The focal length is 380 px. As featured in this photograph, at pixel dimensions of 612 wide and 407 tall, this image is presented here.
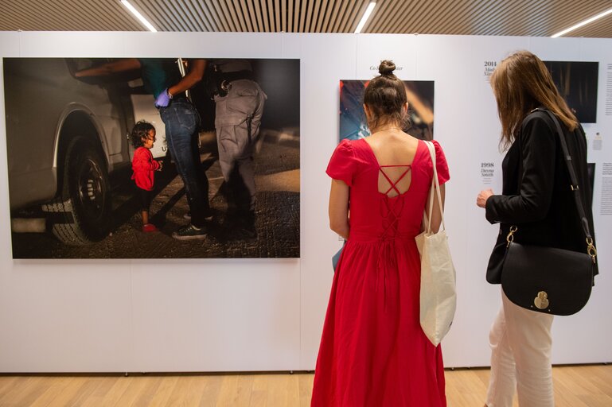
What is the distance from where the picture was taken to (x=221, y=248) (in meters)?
2.61

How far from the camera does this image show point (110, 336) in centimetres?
268

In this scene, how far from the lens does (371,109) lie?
1561 millimetres

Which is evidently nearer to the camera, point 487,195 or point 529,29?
point 487,195

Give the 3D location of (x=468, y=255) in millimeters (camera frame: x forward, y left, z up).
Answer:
(2719, -1156, -371)

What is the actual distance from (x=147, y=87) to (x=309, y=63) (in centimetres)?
108

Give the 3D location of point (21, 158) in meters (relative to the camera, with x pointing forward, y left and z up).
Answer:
(2.53, 1.88, 0.30)

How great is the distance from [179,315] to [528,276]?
7.14 ft

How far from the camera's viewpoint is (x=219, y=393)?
8.04ft

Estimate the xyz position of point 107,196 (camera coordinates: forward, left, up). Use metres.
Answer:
(2.56, 1.33, 0.05)

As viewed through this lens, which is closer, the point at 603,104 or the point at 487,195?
the point at 487,195

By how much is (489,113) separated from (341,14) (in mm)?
3093

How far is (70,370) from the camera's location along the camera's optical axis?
268cm

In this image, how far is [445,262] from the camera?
150 cm

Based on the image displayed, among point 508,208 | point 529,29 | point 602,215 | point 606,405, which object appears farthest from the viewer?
point 529,29

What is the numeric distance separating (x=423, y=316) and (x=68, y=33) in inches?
109

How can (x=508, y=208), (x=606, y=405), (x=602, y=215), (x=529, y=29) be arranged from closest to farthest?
1. (x=508, y=208)
2. (x=606, y=405)
3. (x=602, y=215)
4. (x=529, y=29)

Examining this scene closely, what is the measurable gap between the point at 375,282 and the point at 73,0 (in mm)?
5208

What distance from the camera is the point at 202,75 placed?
250cm

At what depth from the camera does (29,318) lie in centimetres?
266

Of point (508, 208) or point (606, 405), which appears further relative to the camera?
point (606, 405)

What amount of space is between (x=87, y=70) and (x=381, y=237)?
87.3 inches

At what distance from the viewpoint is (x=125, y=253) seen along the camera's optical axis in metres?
2.60
